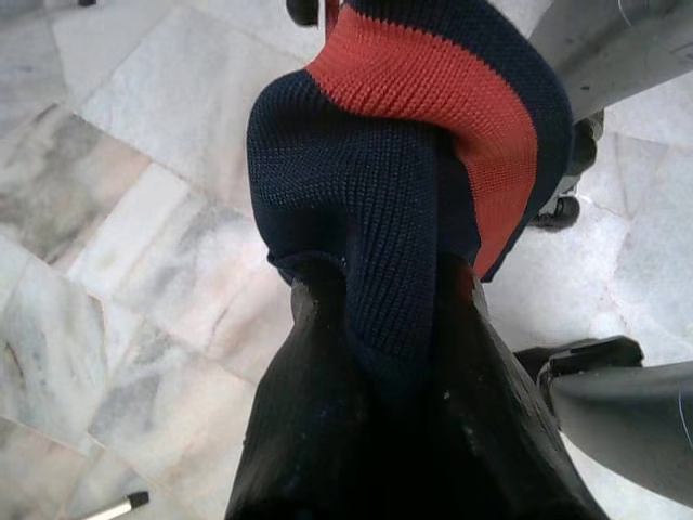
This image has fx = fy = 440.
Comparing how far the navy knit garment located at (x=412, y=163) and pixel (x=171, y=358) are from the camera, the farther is pixel (x=171, y=358).
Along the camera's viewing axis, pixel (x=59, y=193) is 90.2 cm out.
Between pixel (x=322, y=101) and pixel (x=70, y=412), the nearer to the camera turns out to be pixel (x=322, y=101).
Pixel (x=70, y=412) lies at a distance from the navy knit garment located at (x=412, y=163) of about 101.7 cm.
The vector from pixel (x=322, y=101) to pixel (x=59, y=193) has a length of 103.5 cm.
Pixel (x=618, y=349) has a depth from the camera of 37.4 cm.
